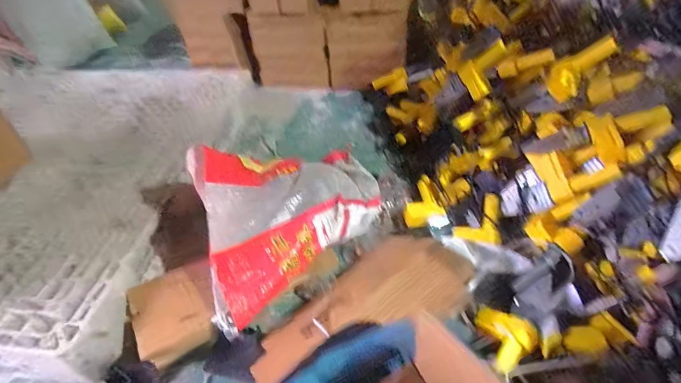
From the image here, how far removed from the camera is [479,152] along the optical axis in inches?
43.20

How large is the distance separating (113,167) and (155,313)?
55.6 cm

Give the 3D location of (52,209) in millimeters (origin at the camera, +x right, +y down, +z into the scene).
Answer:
(-843, 53, 1097)

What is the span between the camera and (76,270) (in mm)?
920

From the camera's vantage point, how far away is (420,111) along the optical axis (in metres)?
1.367

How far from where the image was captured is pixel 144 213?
1051 mm

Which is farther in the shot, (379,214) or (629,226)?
(379,214)

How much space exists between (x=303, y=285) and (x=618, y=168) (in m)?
0.747

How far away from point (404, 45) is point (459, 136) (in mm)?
796

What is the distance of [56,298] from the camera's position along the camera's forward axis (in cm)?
84.9

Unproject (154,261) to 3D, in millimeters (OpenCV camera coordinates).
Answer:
(-542, 205, 1090)

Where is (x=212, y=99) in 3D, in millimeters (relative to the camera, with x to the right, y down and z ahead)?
(-569, -408, 1661)

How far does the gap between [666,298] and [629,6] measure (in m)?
0.658

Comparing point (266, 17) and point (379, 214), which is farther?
point (266, 17)

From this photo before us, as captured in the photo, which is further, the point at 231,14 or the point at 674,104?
the point at 231,14

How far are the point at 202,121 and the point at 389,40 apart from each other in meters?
0.931

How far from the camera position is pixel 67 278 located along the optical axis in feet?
2.909

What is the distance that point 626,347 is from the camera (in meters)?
0.718

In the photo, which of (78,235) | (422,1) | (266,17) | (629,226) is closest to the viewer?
(629,226)

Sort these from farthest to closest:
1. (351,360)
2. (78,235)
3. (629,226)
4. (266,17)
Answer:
(266,17) → (78,235) → (629,226) → (351,360)

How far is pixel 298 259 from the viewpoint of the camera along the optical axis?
0.889 m

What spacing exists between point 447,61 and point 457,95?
12.53 inches

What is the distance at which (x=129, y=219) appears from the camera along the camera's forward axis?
1.038 m
